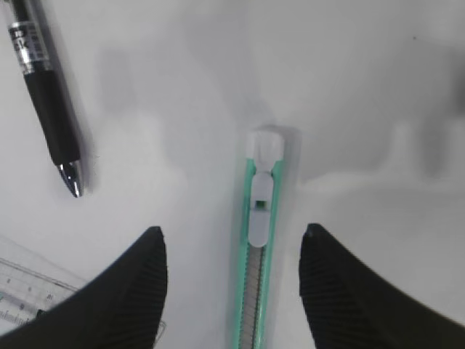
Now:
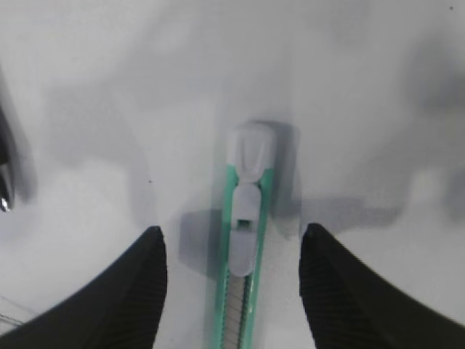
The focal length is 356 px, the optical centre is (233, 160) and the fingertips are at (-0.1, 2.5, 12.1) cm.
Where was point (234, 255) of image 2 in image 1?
[252, 230]
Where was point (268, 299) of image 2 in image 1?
[280, 272]
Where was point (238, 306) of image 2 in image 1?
[256, 274]
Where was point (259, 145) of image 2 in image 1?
[271, 142]
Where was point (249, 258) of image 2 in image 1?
[264, 233]
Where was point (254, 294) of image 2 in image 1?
[268, 264]
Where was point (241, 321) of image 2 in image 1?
[258, 288]
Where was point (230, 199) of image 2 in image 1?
[249, 185]
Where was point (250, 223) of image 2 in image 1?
[265, 204]
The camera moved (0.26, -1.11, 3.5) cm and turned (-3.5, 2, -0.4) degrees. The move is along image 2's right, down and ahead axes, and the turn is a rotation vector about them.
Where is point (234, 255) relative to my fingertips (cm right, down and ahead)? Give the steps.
Match in image 1: (252, 230)
Lens distortion: small
Without the rotation = (252, 230) rotated by (3.5, -2, 0.4) degrees = (239, 208)
Shift in y = 208 − 255 = -47 px
Pixels from centre = 208 − 160 = 48 px
Depth = (focal length × move down − pixels from centre × move ahead) / shift = (356 × (-1.11) − 48 × 3.5) / (-47) = (-395.16 − 168) / (-47) = -563.16 / (-47) = 12.0 cm
Right of the camera = (x − centre x) × depth / focal length = (234 − 233) × 12.0 / 356 = 0.0 cm
Down from the camera = (y − centre y) × depth / focal length = (255 − 160) × 12.0 / 356 = 3.2 cm
Offset = (right, down, depth) − fingertips = (0.0, 3.2, 12.0) − (-0.1, 2.5, 12.1) = (0.1, 0.7, -0.1) cm
Between the fingers? yes
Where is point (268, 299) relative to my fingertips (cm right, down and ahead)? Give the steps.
Match in image 1: (280, 272)
Lens distortion: small
Without the rotation = (280, 272) rotated by (3.5, -2, 0.4) degrees = (266, 248)
Shift in y = 248 − 299 = -51 px
Pixels from centre = 248 − 160 = 88 px
Depth = (focal length × move down − pixels from centre × move ahead) / shift = (356 × (-1.11) − 88 × 3.5) / (-51) = (-395.16 − 308) / (-51) = -703.16 / (-51) = 13.8 cm
Right of the camera = (x − centre x) × depth / focal length = (268 − 233) × 13.8 / 356 = 1.4 cm
Down from the camera = (y − centre y) × depth / focal length = (299 − 160) × 13.8 / 356 = 5.4 cm
Offset = (right, down, depth) − fingertips = (1.4, 5.4, 13.8) − (-0.1, 2.5, 12.1) = (1.5, 2.9, 1.7) cm
Between the fingers? no
